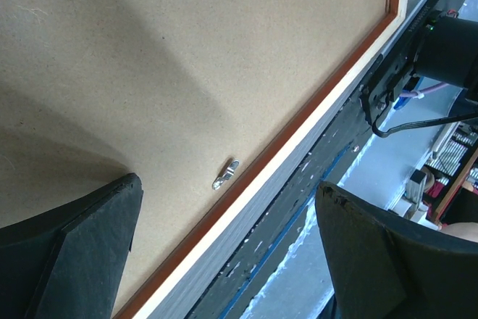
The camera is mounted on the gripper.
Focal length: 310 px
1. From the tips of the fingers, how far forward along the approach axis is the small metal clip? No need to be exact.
approximately 0.03 meters
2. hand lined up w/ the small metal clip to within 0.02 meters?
nope
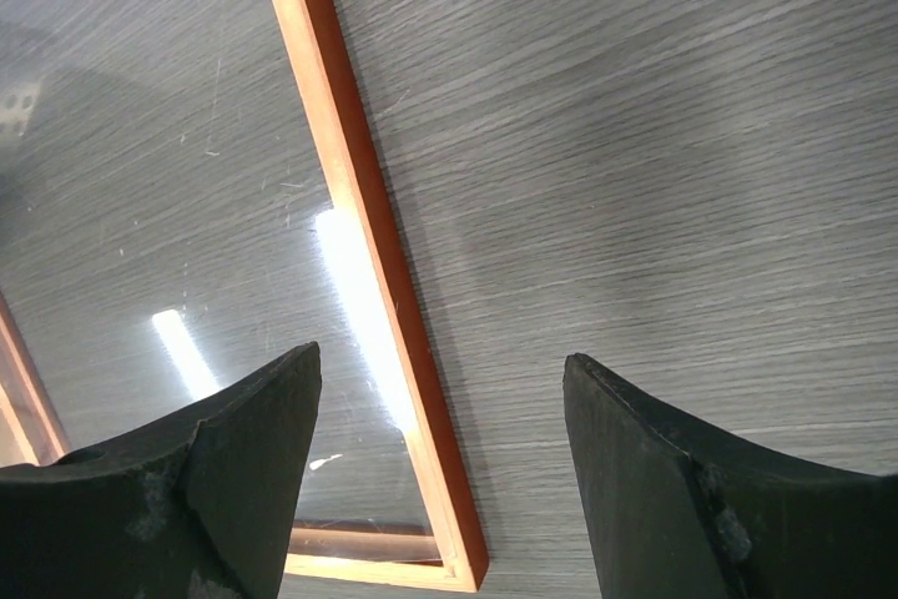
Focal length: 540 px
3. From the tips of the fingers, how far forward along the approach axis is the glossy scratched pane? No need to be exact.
approximately 0.17 meters
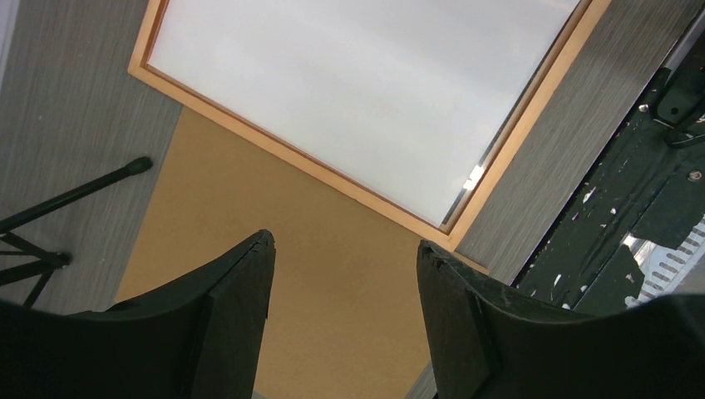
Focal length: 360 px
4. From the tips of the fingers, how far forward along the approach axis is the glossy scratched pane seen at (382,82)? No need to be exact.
approximately 0.26 meters
